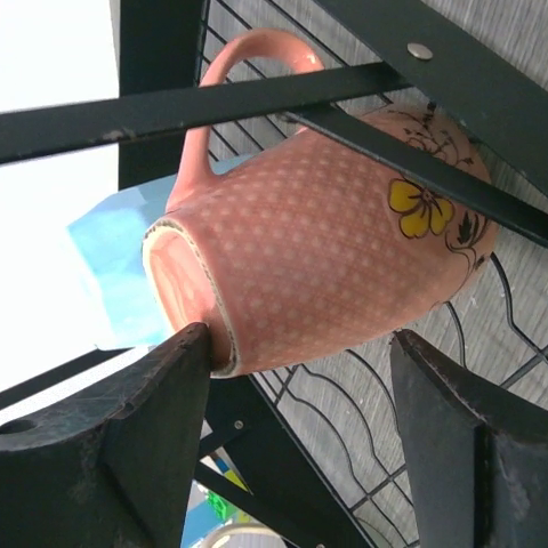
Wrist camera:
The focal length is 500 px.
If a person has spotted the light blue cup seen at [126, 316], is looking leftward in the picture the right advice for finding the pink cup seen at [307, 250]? No.
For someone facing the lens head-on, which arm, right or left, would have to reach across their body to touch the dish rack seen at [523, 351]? Right.
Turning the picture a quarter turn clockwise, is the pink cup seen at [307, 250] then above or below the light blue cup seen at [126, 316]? Below.
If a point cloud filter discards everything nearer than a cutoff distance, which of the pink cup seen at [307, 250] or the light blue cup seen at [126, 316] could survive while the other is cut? The light blue cup.
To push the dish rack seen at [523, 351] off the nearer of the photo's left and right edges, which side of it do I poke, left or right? Left.
